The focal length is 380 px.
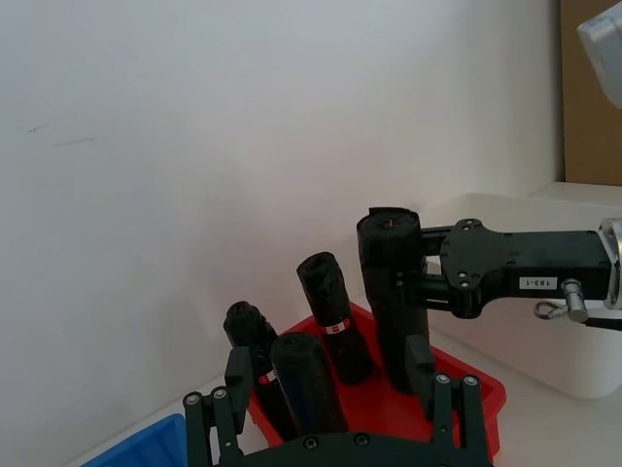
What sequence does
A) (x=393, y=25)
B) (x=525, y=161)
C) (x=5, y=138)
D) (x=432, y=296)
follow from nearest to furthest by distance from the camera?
(x=432, y=296) → (x=5, y=138) → (x=393, y=25) → (x=525, y=161)

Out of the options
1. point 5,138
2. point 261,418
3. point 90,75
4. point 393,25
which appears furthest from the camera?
point 393,25

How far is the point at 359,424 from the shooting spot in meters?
0.404

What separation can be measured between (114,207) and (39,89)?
140 millimetres

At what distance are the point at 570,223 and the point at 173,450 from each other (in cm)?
53.0

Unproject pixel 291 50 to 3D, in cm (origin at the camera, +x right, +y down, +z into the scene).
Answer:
(-2.9, -23.8, 50.9)

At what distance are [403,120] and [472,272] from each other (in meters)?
0.432

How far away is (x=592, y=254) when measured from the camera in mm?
229

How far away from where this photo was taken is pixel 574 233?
0.823 feet

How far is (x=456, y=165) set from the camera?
0.690m

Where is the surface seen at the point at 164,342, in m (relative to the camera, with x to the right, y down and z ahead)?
(-0.193, 0.150, 0.498)

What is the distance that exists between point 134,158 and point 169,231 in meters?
0.096

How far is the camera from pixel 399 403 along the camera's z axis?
0.410 meters

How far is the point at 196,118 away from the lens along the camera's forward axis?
46.9 cm

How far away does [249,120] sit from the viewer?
0.500 m

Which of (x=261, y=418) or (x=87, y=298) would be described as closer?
(x=261, y=418)

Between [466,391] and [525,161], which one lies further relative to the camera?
[525,161]

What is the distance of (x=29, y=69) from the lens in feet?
1.263

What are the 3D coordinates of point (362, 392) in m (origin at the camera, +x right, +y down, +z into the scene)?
(0.057, 0.189, 0.439)

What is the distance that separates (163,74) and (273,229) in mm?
238

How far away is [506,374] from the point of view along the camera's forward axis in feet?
1.338

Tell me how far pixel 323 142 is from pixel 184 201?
21.3cm

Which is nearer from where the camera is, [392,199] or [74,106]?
[74,106]
